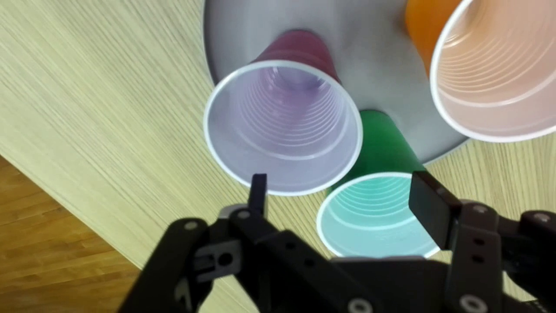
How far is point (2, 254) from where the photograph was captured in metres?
1.85

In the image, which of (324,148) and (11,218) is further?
(11,218)

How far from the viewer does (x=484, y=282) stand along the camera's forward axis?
0.07 metres

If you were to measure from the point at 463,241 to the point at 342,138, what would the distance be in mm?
122

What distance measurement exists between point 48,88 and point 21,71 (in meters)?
0.03

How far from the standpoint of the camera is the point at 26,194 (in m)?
1.52

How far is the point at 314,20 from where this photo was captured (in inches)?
10.09

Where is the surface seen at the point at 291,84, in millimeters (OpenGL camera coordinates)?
(9, 62, -290)

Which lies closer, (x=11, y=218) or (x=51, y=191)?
(x=51, y=191)

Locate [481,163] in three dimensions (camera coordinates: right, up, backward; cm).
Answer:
(20.6, -1.1, -32.6)

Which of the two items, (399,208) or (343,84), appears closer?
(399,208)

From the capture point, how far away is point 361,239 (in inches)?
9.92

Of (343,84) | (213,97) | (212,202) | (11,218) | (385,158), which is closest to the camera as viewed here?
(213,97)

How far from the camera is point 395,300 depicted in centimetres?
7.8

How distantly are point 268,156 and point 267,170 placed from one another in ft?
0.04

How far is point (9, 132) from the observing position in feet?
1.19

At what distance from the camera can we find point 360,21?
0.25 metres

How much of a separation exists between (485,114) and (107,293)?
2363 mm

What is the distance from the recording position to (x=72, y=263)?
6.018 ft

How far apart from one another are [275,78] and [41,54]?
22.4 cm

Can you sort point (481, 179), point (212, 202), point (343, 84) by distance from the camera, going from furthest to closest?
point (212, 202) > point (481, 179) > point (343, 84)

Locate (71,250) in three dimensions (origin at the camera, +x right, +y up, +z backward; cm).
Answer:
(-116.3, -54.2, -175.7)

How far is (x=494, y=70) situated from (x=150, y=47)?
27.3 cm
